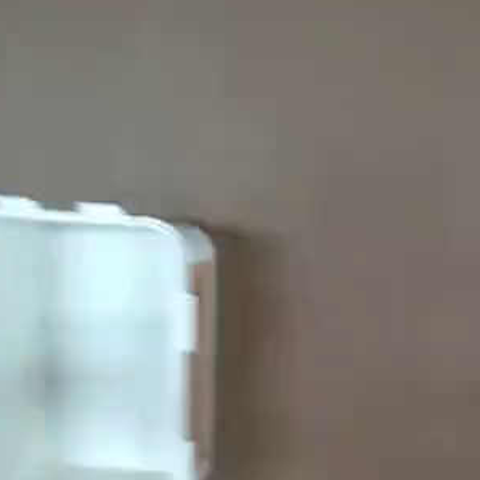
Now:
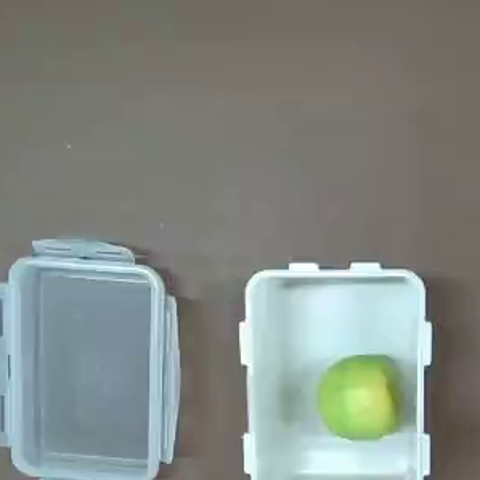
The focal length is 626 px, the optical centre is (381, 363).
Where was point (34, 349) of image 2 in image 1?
out of view
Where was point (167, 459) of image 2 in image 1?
out of view
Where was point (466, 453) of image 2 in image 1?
[274, 453]
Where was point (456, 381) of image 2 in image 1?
[264, 364]
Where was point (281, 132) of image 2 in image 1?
[35, 8]
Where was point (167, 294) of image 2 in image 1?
out of view
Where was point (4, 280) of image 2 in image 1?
out of view
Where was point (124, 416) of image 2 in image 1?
out of view
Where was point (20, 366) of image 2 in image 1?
out of view
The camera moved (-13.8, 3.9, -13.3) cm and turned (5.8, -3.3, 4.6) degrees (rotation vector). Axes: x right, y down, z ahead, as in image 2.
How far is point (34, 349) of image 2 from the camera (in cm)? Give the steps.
In image 1: out of view, so can't triangulate
Estimated depth ≈ 62.9 cm
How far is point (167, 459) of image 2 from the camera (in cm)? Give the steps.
In image 1: out of view, so can't triangulate
Estimated depth ≈ 63.5 cm
